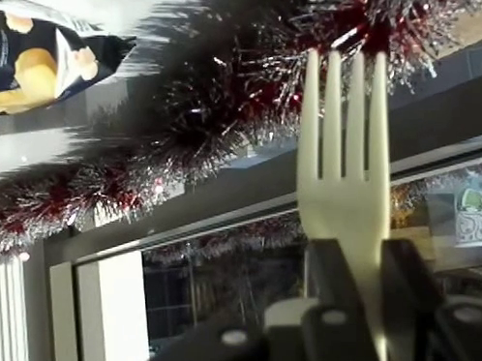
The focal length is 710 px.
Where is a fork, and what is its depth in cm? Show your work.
Pixel: (342, 190)
Opposite edges: (298, 207), (389, 207)
Size in the image = 389 - 298 = 91 px
Real size: about 2.3 cm
Depth = focal length * real size / size in the image = 710 * 2.3 / 91 = 17.9 cm
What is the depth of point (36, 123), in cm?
58.1
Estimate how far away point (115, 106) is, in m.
0.56
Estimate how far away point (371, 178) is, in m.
0.18
